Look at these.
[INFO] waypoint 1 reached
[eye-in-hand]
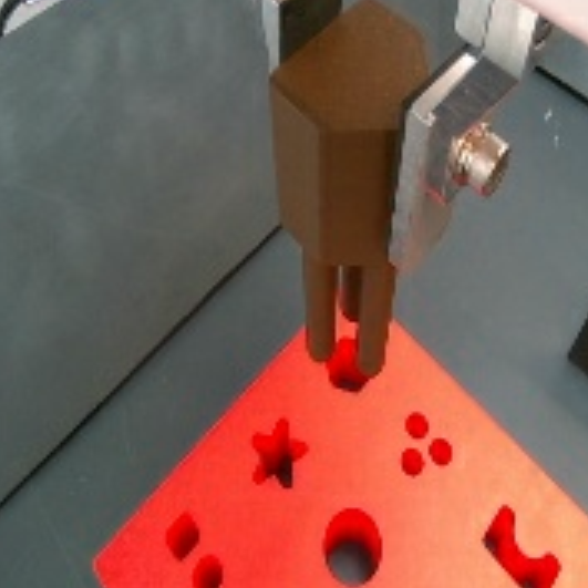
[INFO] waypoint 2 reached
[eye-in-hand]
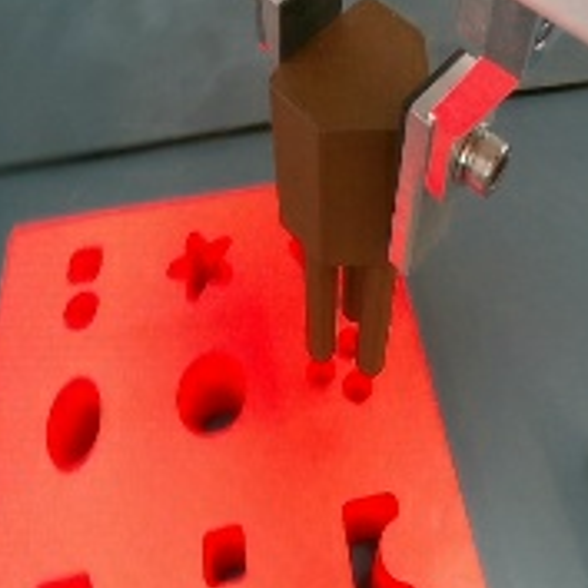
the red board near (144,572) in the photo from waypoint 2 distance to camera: 23.1 centimetres
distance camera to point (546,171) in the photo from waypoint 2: 40.9 centimetres
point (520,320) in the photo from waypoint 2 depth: 34.4 centimetres
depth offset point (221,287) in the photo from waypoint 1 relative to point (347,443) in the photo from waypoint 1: 12.4 centimetres
